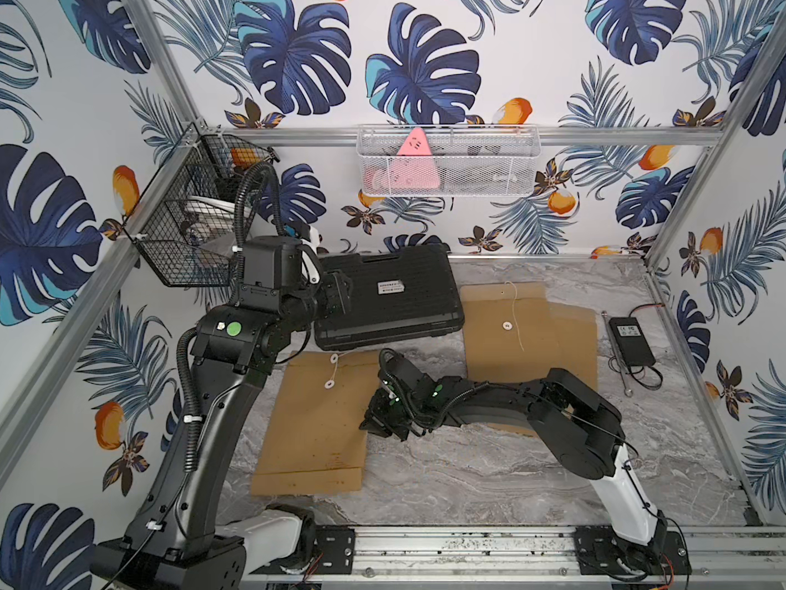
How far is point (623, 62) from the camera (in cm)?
84.5
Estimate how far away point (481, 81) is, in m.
0.873
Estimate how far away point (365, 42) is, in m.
0.814
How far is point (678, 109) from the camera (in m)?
0.930
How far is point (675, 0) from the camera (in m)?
0.765
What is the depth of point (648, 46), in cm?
81.9
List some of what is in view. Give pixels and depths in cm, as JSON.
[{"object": "pink triangular power strip", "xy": [413, 167], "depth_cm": 93.0}]
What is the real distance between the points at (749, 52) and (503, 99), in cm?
49.1
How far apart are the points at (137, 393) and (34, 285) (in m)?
0.278
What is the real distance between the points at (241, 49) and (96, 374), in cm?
66.0
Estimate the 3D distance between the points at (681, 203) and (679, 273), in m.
0.190
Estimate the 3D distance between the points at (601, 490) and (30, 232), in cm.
86.3
